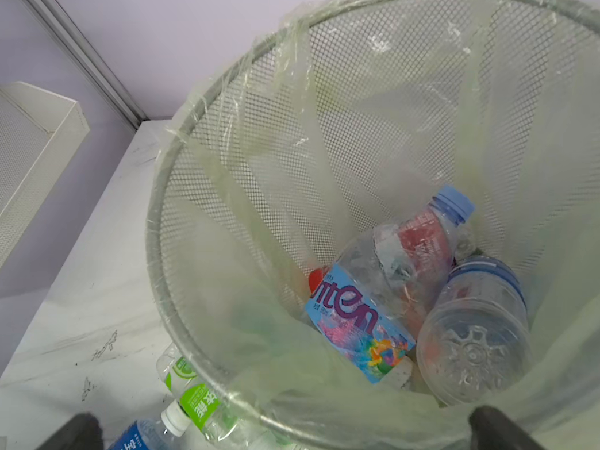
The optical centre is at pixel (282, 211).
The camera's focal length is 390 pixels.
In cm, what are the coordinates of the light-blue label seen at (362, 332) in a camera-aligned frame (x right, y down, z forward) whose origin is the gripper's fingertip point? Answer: (6.6, 4.4, 21.8)
